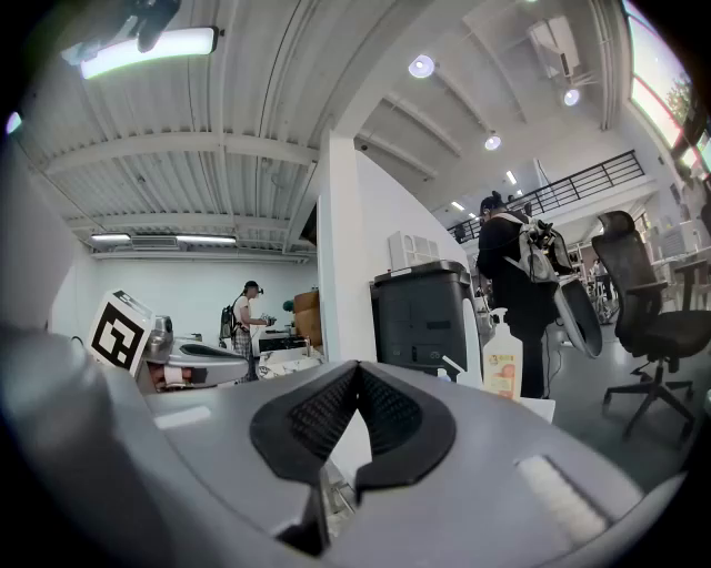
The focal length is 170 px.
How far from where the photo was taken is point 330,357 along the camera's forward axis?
1.01m

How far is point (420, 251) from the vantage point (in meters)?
2.52

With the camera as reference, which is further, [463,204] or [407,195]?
[463,204]

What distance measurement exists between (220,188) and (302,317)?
2.19m

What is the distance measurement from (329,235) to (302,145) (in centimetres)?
138.1

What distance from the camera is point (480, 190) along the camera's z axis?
4573mm

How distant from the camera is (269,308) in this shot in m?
3.69

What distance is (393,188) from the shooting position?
295.3 centimetres

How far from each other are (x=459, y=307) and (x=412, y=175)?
6.44 m

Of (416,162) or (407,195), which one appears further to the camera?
(416,162)

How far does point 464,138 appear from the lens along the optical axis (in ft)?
13.22

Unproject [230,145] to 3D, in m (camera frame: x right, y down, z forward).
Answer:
(-1.271, -1.308, 1.141)

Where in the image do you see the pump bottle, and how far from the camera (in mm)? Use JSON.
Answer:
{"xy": [503, 358], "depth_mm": 309}

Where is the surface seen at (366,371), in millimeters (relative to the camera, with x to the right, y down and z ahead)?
(4, 58, 96)

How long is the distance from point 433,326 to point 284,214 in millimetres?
3029

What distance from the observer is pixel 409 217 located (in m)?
2.94

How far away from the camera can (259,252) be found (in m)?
3.76

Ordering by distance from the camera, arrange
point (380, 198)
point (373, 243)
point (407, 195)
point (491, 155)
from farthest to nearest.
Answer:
point (491, 155) → point (407, 195) → point (380, 198) → point (373, 243)
